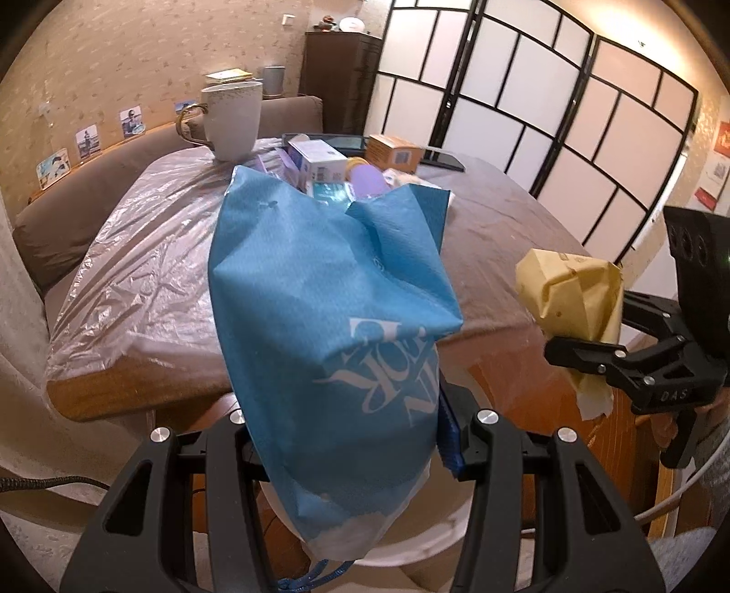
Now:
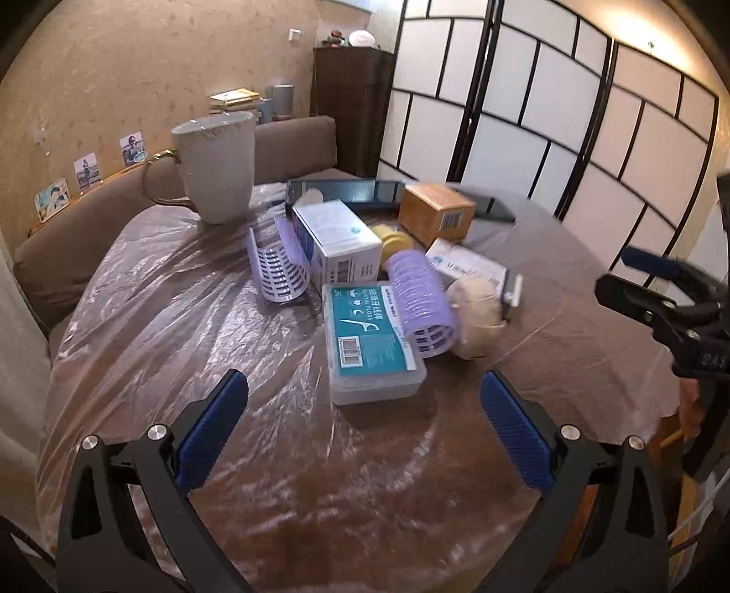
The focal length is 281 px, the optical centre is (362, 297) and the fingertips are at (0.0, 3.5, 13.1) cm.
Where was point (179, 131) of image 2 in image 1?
[207, 92]
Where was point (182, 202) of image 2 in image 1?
[205, 143]
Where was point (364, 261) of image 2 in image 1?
[335, 170]
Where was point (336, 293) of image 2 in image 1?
[315, 184]
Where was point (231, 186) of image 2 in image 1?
[242, 132]
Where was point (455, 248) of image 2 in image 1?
[403, 174]
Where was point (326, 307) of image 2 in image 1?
[309, 190]
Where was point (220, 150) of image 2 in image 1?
[238, 105]
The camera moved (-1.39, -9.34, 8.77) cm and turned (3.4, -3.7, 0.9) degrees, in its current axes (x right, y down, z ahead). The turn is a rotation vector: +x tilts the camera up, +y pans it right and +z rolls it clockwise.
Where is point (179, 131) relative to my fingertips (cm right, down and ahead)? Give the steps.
In image 1: (207, 92)
Lens distortion: too large to triangulate
Depth by eye ~ 18.8 cm
Right of the camera ~ -17.2 cm
Down from the camera ~ -15.7 cm
Offset = (right, down, depth) - fingertips = (-17.2, -15.7, 18.8) - (0.0, 3.5, 13.1) = (-17.2, -19.2, 5.7) cm
Between the fingers? no
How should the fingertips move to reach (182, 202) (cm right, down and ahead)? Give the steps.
In image 1: (205, 143)
Lens distortion: too large to triangulate
Depth by eye ~ 23.6 cm
Right of the camera ~ -18.6 cm
Down from the camera ~ -9.9 cm
Offset = (right, down, depth) - fingertips = (-18.6, -9.9, 23.6) - (0.0, 3.5, 13.1) = (-18.6, -13.4, 10.5) cm
Between the fingers? no
